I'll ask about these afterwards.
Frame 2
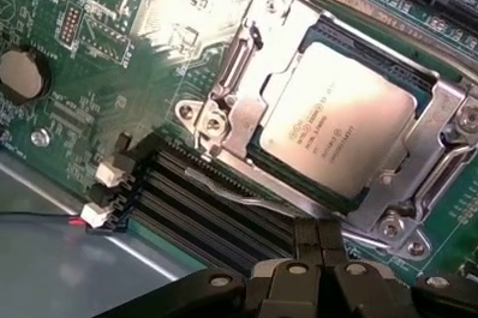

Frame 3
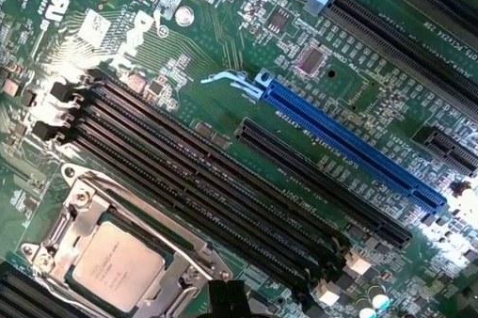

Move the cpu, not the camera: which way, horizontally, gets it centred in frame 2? left
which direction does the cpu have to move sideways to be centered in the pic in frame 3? right
